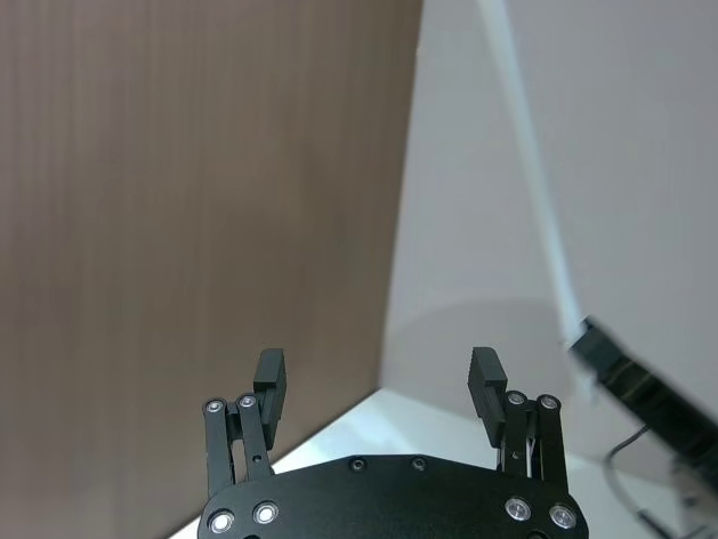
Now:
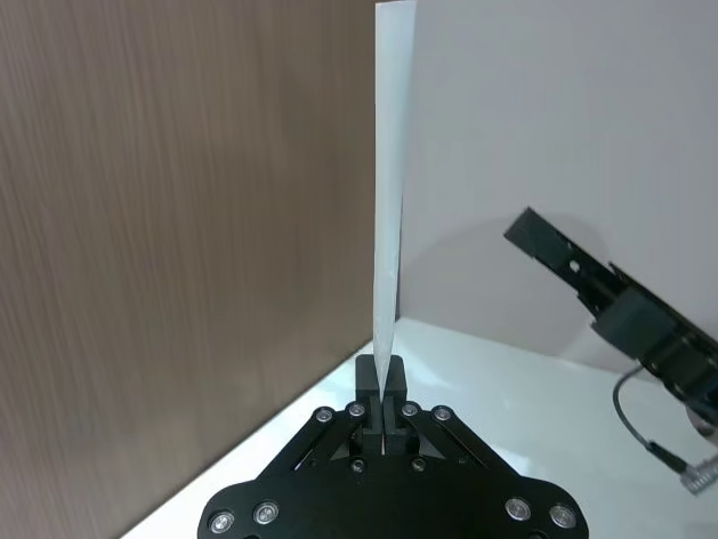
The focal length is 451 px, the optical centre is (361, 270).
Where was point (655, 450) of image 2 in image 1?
[644, 519]
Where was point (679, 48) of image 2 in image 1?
[645, 170]
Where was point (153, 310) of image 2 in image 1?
[162, 352]
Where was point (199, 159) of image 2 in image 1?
[226, 215]
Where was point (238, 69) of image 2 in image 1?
[271, 141]
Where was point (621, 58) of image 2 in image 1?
[598, 172]
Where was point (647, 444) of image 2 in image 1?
[636, 514]
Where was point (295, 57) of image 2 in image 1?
[319, 137]
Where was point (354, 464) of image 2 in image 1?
on the gripper
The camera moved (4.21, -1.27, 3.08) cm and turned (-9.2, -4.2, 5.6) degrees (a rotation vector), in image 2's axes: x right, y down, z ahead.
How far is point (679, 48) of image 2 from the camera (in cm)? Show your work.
In image 1: (645, 170)
Lens distortion: small
Corrected for the turn = (645, 170) rotated by (9.2, 4.2, -5.6) degrees = (696, 50)
Shift in x = 696 - 679 = 17 px
Pixels from centre = 696 - 361 = 335 px
Depth = (focal length × move right - pixels from centre × move ahead) / shift = (451 × 4.21 - 335 × 3.08) / 17 = (1898.71 - 1031.8) / 17 = 866.91 / 17 = 51.0 cm
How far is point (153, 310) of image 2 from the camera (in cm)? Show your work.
In image 1: (162, 352)
Lens distortion: small
Corrected for the turn = (162, 352) rotated by (9.2, 4.2, -5.6) degrees = (209, 294)
Shift in x = 209 - 153 = 56 px
Pixels from centre = 209 - 361 = -152 px
Depth = (focal length × move right - pixels from centre × move ahead) / shift = (451 × 4.21 - (-152) × 3.08) / 56 = (1898.71 - (-468.16)) / 56 = 2366.87 / 56 = 42.3 cm
